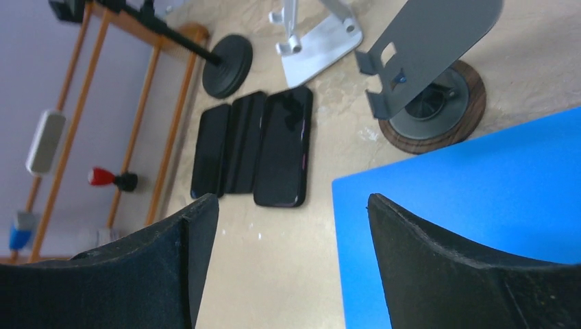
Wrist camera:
Q1. Okay, the black stand at column 229, row 59 versus the black glossy smartphone at column 285, row 123: which one's closer to the camera?
A1. black glossy smartphone

Q2. Give an estimate of the overall length of the black glossy smartphone at column 285, row 123. Report lengths in centimeters.
A2. 14.7

Q3. How far back from the lens is the white stand at column 309, row 54? Report lengths in centimeters.
A3. 37.6

